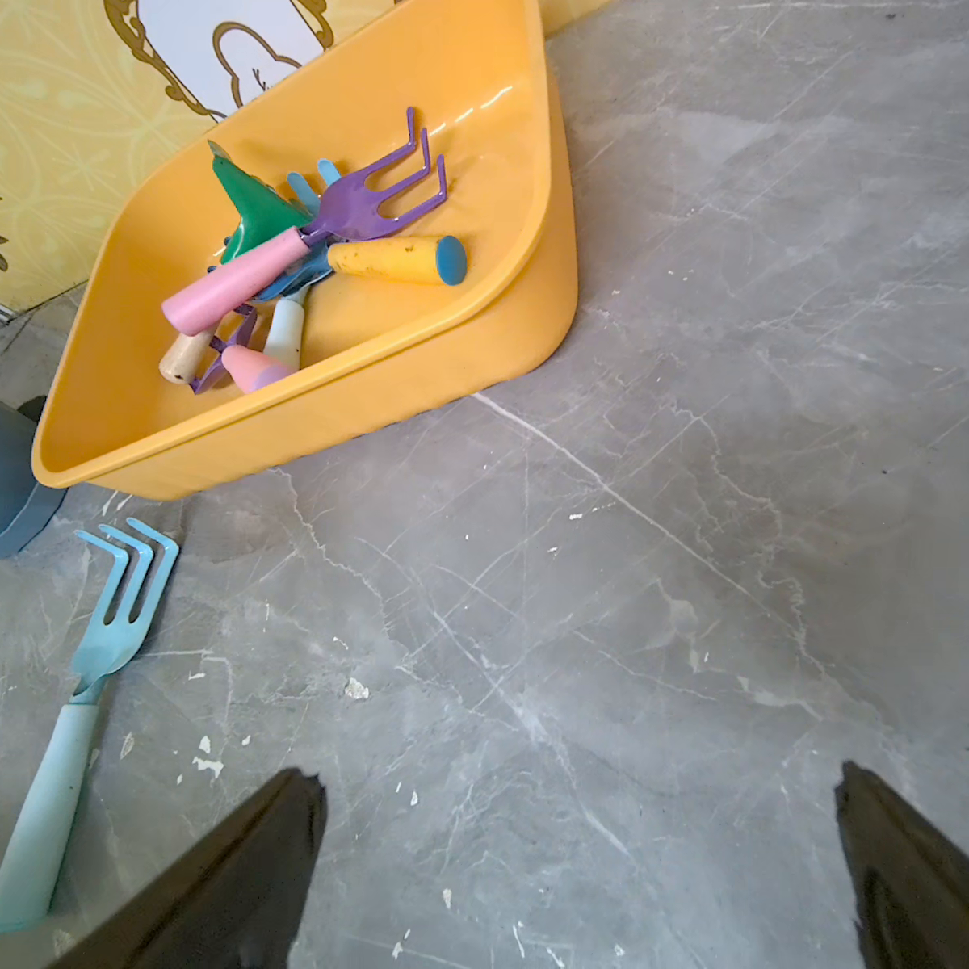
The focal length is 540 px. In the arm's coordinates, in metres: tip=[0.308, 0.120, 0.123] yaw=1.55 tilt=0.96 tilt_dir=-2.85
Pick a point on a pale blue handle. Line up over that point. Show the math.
Pale blue handle: at (37, 845)
Going straight down, the gripper lands at: (694, 778)
Error right in the image ≈ -0.364 m
Error up in the image ≈ -0.039 m
Image right, in the arm's axes = (cos(yaw), sin(yaw)) = (cos(1.55), sin(1.55)) = (0.021, 1.000)
Image up, in the arm's axes = (-sin(yaw), cos(yaw)) = (-1.000, 0.021)
Move = error right × image right + error up × image up = -0.364 × (0.021, 1.000) + (-0.039) × (-1.000, 0.021) = (0.031, -0.365) m
Target = tip + move = (0.308, 0.120) + (0.031, -0.365) = (0.339, -0.245) m
Length of the move = √(0.031² + (-0.365)²) = 0.366 m
Lined up before the move (within 0.02 m)? 0.366 ≥ 0.02, so no
